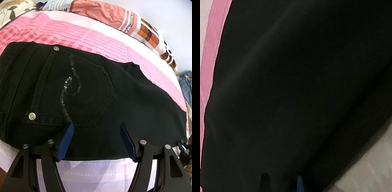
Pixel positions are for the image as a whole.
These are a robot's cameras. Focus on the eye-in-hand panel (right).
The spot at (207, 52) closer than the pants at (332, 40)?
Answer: no
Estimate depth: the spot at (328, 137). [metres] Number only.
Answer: 0.097
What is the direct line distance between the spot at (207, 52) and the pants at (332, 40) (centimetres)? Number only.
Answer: 30.4
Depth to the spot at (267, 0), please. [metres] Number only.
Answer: 0.131
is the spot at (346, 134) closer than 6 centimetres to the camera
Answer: no
